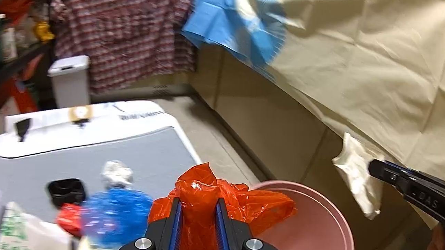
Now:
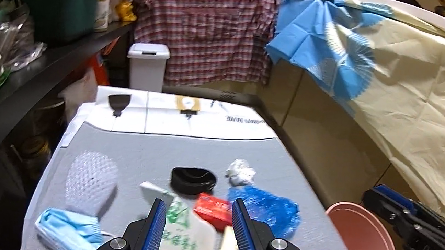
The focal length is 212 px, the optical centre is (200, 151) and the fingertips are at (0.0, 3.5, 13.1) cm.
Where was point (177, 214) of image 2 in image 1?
[10, 227]
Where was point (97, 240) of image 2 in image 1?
out of view
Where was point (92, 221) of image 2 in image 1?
out of view
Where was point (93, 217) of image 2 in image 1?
out of view
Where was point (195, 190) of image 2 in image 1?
[64, 201]
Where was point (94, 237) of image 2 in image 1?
out of view
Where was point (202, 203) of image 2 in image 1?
[64, 213]
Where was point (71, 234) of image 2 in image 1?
out of view
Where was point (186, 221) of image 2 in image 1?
[21, 234]
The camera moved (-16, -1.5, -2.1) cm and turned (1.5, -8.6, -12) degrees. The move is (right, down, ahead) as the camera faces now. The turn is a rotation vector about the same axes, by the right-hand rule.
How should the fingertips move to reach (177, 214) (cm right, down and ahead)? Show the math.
In image 1: (10, 227)
Lens distortion: too large to triangulate
Depth ≈ 18.6 cm
Right of the camera ≈ -2.1 cm
Down from the camera ≈ 5.8 cm
Offset = (right, down, depth) - fingertips = (-2.1, 5.8, 18.6) - (0.0, 3.5, 13.1) = (-2.1, 2.3, 5.5) cm
Would the fingertips close on that exact spot? no
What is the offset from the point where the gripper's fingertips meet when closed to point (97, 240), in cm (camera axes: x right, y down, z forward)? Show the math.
In image 1: out of view, so can't triangulate
Depth ≈ 21.3 cm
Right of the camera ≈ -12.1 cm
Down from the camera ≈ 10.6 cm
Offset = (right, down, depth) - fingertips = (-12.1, 10.6, 21.3) - (0.0, 3.5, 13.1) = (-12.1, 7.1, 8.2) cm
Would the fingertips close on that exact spot? no
